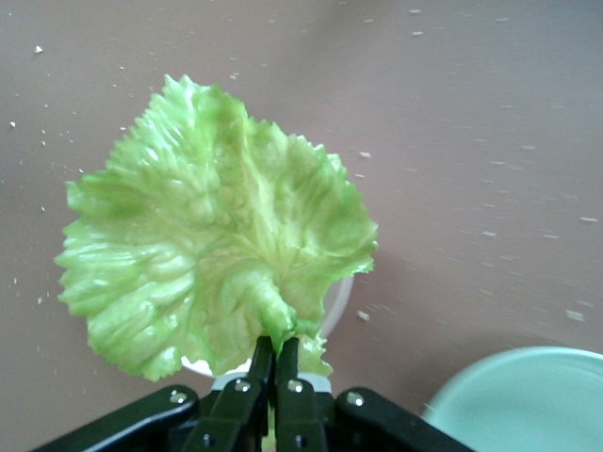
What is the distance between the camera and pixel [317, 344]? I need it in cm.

16.9 cm

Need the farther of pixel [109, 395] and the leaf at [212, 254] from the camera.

Pixel [109, 395]

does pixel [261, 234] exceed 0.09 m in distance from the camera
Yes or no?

Yes

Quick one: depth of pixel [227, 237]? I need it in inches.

7.0 in

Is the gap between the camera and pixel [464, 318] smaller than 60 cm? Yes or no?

Yes

